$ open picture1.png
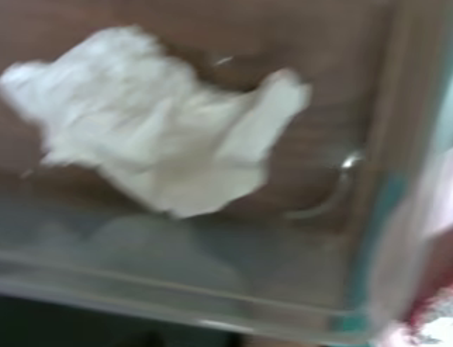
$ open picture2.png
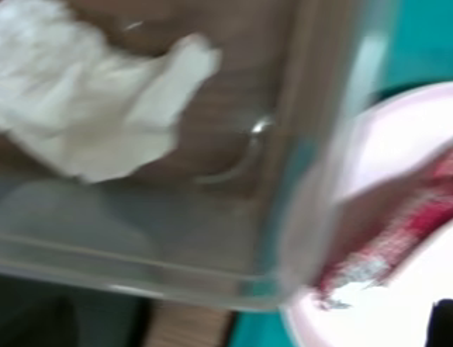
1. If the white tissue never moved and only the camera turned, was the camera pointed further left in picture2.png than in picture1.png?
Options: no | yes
no
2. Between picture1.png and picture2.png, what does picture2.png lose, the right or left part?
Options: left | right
left
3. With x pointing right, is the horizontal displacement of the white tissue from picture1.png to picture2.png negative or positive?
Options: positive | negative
negative
